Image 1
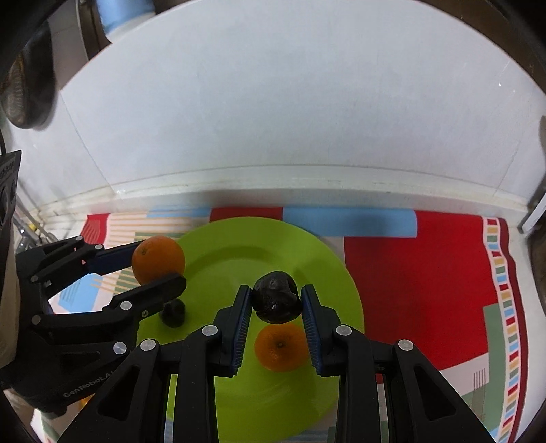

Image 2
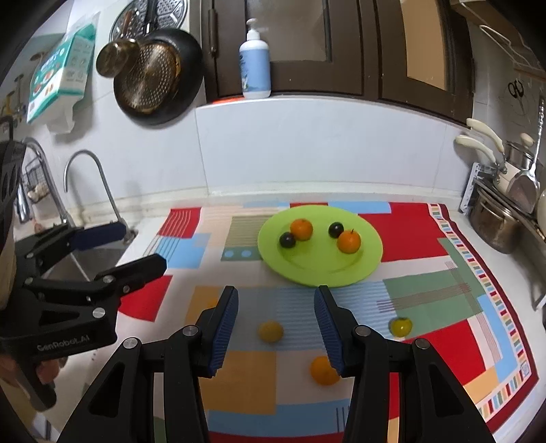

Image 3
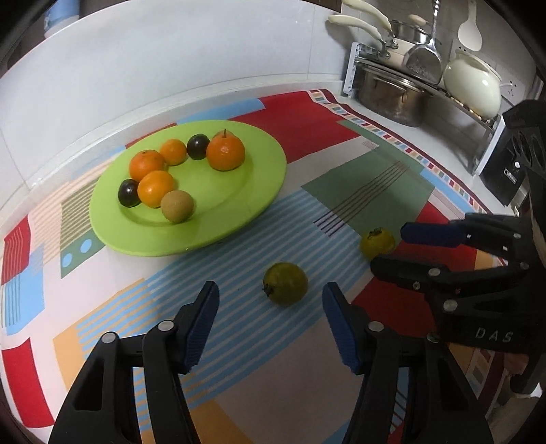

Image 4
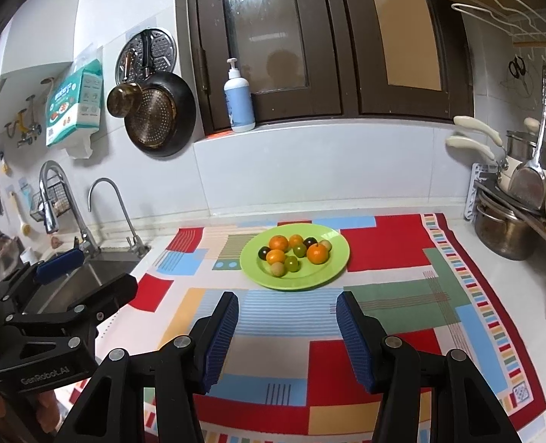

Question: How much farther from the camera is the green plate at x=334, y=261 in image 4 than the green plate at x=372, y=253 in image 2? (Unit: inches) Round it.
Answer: 4 inches

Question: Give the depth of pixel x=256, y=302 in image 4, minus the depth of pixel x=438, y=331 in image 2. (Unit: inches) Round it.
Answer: 7 inches

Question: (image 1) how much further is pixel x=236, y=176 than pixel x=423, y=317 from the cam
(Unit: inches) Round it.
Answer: 3 inches

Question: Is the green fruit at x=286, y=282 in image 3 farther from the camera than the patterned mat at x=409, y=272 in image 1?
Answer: Nope

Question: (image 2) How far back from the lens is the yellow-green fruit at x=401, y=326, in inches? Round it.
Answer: 8 inches

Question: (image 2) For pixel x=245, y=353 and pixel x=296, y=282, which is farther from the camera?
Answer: Pixel x=296, y=282

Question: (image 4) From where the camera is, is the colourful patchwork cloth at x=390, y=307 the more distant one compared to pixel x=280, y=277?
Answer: Nope

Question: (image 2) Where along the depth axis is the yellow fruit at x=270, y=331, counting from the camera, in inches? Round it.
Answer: 9 inches

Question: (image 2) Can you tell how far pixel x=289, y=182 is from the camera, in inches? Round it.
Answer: 18 inches

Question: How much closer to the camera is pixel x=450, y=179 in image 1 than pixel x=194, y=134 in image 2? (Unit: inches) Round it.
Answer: 8 inches

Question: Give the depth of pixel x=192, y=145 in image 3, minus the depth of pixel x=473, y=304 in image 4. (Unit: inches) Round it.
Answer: -2 inches

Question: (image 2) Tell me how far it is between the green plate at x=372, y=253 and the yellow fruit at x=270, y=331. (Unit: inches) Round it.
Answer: 8 inches

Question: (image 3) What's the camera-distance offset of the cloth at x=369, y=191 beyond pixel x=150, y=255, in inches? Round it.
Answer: 3 inches

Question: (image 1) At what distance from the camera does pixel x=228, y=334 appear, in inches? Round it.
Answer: 3 inches

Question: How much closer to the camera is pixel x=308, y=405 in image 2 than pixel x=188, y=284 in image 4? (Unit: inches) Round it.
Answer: 11 inches

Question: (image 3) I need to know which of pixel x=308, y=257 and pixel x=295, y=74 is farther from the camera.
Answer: Pixel x=295, y=74

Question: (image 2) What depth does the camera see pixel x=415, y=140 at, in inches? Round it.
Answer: 15 inches

